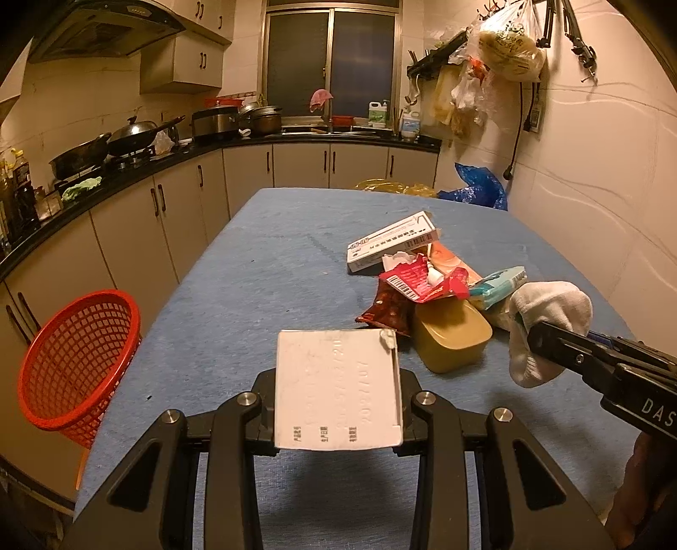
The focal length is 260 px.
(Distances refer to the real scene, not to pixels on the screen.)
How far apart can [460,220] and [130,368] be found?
592mm

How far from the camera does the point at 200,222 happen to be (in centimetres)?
133.4

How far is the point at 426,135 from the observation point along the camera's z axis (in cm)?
162.3

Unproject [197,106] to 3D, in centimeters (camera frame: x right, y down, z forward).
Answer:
(-120.6, -151.7, 164.7)

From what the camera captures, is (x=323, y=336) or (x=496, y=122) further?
(x=496, y=122)

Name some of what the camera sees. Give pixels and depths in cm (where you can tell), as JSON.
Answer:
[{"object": "white box", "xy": [337, 389], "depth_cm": 6.3}, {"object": "red basket", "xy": [76, 364]}]

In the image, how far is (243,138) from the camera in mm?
1489

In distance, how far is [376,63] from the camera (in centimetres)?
156.4

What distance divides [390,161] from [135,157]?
1.483 m

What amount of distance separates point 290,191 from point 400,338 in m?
0.469

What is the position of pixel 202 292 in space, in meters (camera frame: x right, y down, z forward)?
(-0.148, 0.013, 0.260)

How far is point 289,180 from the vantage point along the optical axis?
1.591 meters

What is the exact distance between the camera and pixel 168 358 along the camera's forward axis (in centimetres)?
18.2

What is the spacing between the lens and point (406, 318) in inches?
8.60

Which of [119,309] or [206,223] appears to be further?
[206,223]

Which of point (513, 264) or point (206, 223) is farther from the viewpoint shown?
point (206, 223)

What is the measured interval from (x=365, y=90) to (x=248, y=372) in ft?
7.422

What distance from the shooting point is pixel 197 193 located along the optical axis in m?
1.247
